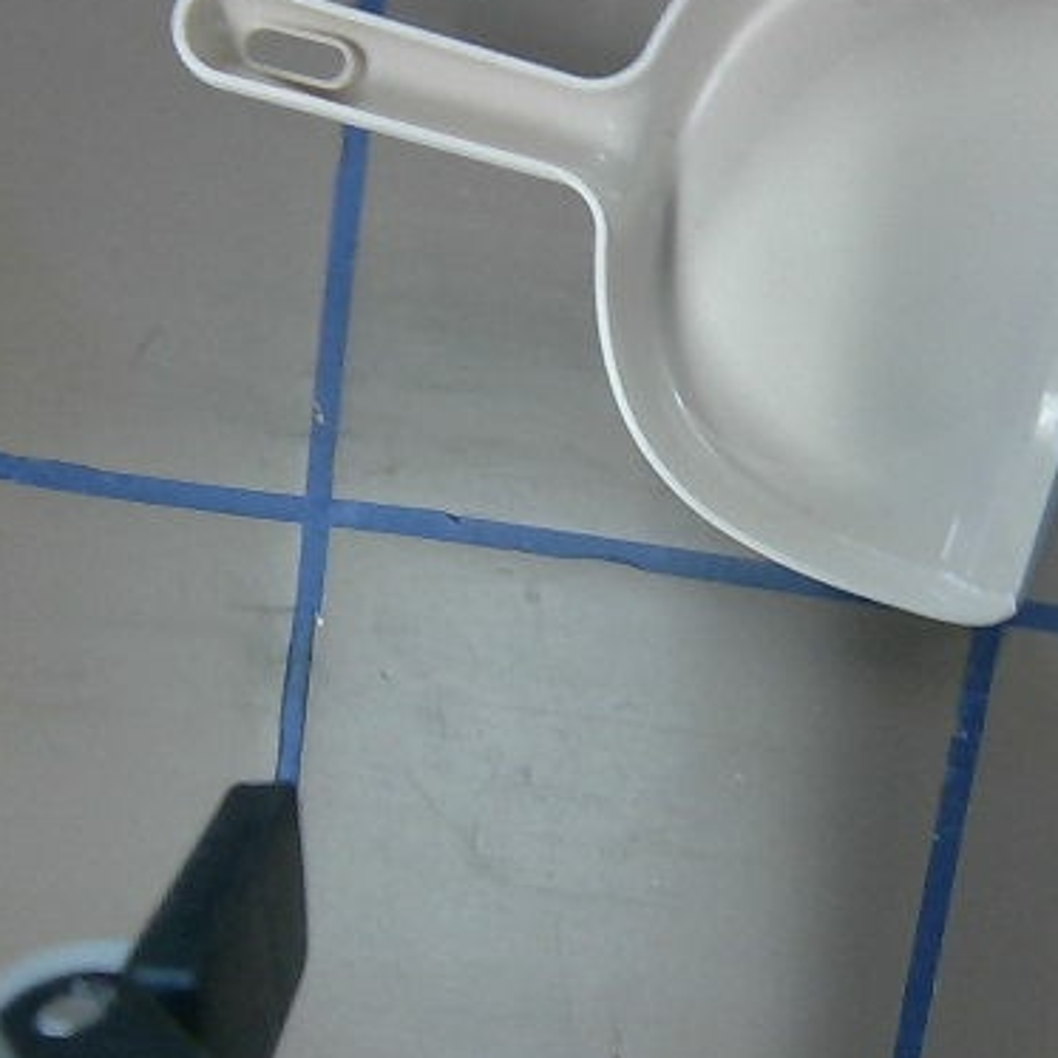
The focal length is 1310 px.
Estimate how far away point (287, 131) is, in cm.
46.6
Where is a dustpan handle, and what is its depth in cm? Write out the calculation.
Location: (256, 41)
Edges: (175, 15), (616, 145)
Size in the image = √((616 - 175)² + (145 - 15)²) = 460 px
Real size ≈ 15.2 cm
Distance from the camera = focal length × real size / size in the image = 1310 × 15.2 / 460 = 43.3 cm
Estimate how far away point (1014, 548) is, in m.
0.45
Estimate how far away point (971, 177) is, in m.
0.45
